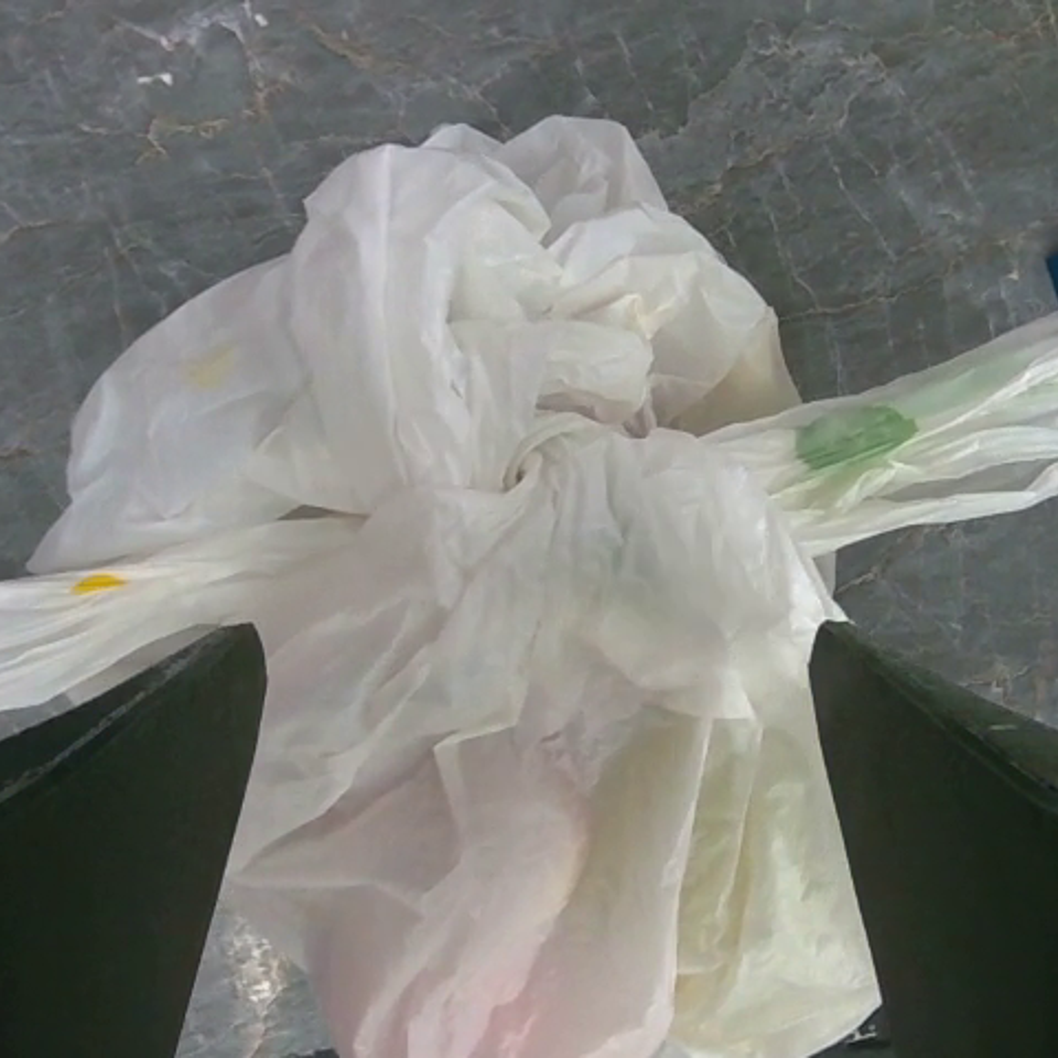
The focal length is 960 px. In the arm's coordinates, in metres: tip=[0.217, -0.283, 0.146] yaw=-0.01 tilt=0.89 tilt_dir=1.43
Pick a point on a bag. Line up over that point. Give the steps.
Bag: pixel (393, 472)
Spot straight below the gripper: (525, 641)
Gap right in the image ≈ -0.021 m
Gap up in the image ≈ 0.029 m
Image right, in the arm's axes = (cos(yaw), sin(yaw)) = (cos(-0.01), sin(-0.01)) = (1.000, -0.010)
Image up, in the arm's axes = (-sin(yaw), cos(yaw)) = (0.010, 1.000)
Move = gap right * image right + gap up * image up = -0.021 * (1.000, -0.010) + 0.029 * (0.010, 1.000) = (-0.021, 0.029) m
Target = tip + move = (0.217, -0.283) + (-0.021, 0.029) = (0.196, -0.254) m
Length of the move = sqrt((-0.021)^2 + 0.029^2) = 0.036 m
Lined up before the move (within 0.02 m)? 0.036 >= 0.02, so no
